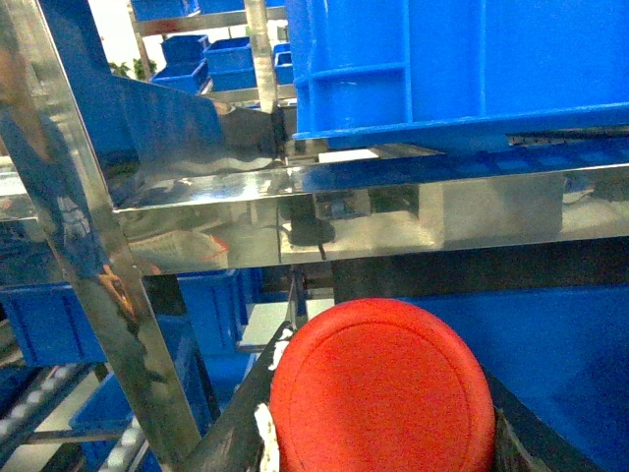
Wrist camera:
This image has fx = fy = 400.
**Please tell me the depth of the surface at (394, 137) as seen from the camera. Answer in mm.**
Close to 165 mm.

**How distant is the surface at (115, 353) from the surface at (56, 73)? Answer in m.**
0.147 m or so.

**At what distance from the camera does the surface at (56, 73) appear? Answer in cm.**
15.8 cm or so.

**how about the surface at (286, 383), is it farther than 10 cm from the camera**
no

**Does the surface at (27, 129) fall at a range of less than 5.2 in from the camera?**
no

